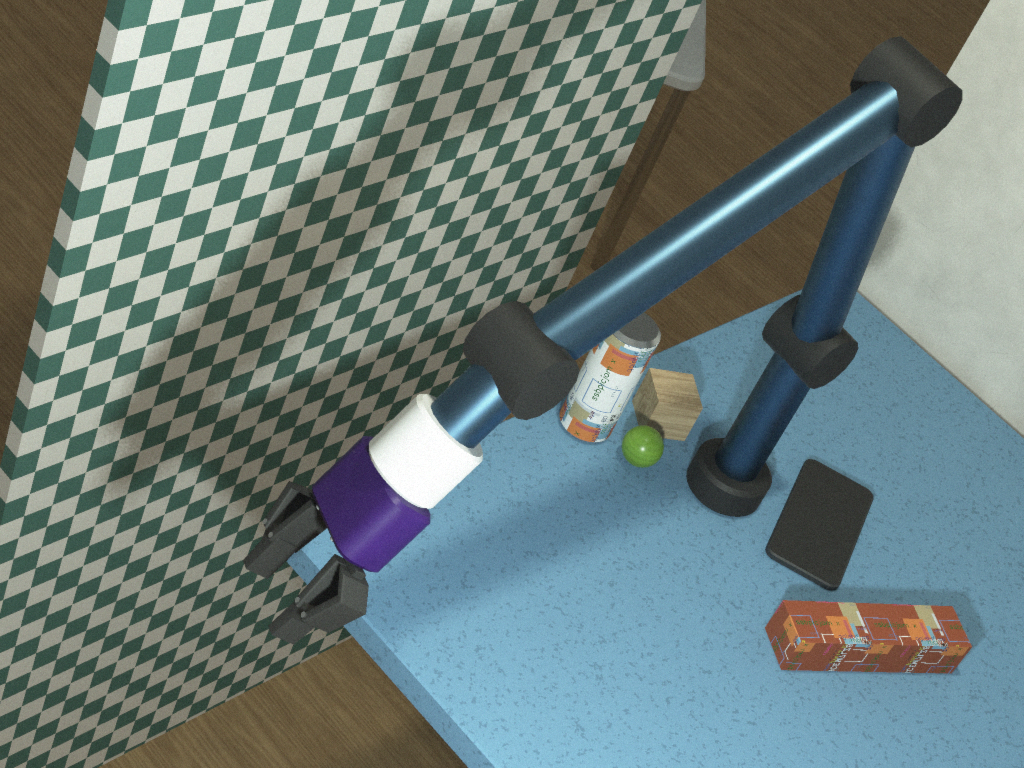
Question: Report the depth value at the block at (668,403).
Answer: 6.0 ft.

Question: What's the camera depth reading for the phone at (820,524)?
Answer: That's 6.0 ft.

Question: How far into the scene is pixel (657,387), counting from the camera?
Answer: Depth: 6.0 ft.

Question: How far into the scene is the box at (867,637), counting from the camera?
Answer: It's 5.5 ft away.

Question: Straight-line distance, pixel (242,726) to the ball at (642,446)?
Answer: approx 3.5 ft

